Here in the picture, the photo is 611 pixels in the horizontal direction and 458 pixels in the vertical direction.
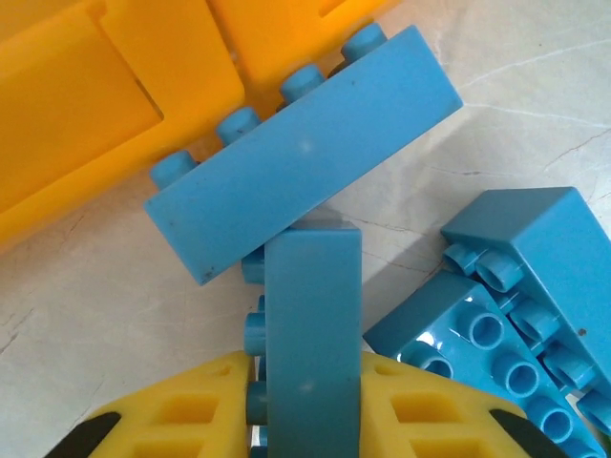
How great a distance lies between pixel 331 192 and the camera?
73 mm

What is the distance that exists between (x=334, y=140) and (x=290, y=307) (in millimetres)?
33

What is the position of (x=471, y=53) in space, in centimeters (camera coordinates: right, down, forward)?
(4.9, -5.1, 10.7)

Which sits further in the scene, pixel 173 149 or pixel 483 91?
pixel 483 91

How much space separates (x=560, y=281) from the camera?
81mm

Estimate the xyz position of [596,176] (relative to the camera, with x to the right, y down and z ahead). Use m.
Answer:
(0.092, -0.016, 0.115)

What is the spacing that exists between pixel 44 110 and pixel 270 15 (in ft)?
0.128

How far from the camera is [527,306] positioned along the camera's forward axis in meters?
0.088

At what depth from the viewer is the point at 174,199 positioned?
6.8cm

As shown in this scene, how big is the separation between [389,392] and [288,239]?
34mm

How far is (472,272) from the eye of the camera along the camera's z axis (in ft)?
0.316

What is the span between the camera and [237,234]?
0.070 m

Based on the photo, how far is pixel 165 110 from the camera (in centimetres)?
6.6

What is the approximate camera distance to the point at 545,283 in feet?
0.264

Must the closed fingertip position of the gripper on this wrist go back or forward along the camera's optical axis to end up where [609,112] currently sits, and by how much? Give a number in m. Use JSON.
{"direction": "forward", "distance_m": 0.021}

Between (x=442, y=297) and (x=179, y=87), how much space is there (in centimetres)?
7.9

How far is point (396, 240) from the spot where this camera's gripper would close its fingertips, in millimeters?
45

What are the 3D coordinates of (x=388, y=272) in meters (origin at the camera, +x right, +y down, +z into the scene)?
(0.026, 0.012, 0.109)

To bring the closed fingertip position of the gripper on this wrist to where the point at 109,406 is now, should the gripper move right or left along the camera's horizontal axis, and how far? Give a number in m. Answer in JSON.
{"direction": "left", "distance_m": 0.034}

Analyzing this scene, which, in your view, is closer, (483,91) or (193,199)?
(193,199)

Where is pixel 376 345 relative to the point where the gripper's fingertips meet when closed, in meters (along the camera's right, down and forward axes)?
(0.020, -0.004, 0.007)

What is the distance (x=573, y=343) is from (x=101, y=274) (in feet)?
0.386

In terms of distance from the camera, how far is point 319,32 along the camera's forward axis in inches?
2.74

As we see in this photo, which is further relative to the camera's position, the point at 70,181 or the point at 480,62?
the point at 480,62

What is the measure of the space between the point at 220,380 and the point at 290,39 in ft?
0.216
